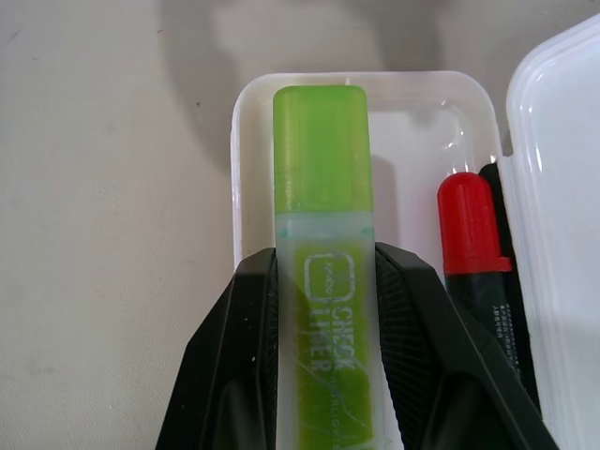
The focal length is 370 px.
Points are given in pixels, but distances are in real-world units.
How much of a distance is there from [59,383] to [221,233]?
0.073 meters

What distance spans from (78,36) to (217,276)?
10.6cm

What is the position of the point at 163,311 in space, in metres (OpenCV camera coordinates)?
(-0.045, 0.030, 0.128)

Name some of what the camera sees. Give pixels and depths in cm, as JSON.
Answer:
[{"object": "lime-green highlighter", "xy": [322, 244], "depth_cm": 8.9}, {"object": "red marker", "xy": [473, 234], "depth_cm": 12.0}]

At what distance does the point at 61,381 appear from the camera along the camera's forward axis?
0.122m

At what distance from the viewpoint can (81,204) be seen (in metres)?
0.131

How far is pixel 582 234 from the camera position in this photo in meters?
0.110

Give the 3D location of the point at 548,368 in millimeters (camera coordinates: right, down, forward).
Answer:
(77, 44, 112)

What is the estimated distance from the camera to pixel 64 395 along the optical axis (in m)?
0.121

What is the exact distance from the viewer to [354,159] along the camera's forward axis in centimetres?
9.4

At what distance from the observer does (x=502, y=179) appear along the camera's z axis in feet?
0.397

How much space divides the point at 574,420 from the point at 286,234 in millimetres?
103

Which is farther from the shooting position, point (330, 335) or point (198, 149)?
point (198, 149)

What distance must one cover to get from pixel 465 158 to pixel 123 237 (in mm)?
126

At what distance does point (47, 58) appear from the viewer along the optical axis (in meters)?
0.137

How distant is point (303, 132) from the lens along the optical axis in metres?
0.095
